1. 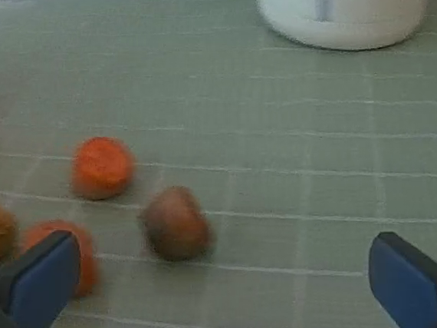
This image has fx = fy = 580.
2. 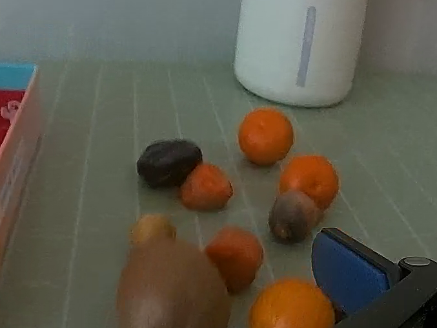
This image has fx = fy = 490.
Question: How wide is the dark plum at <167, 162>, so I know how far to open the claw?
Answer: Approximately 4.5 centimeters

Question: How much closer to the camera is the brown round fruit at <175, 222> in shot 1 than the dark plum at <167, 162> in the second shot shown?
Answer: 8.7 centimeters

